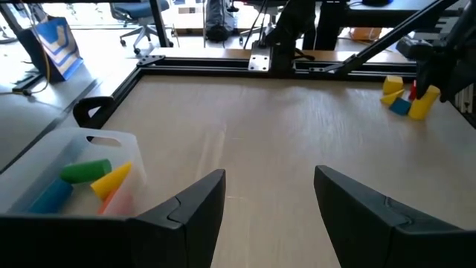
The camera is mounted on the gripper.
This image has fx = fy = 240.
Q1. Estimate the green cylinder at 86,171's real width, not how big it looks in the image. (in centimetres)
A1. 2.8 cm

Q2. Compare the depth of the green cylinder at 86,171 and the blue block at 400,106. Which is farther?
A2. the blue block

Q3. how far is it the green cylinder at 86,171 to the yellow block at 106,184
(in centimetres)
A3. 4.6 cm

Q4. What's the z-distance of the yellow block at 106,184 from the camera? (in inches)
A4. 13.2 in

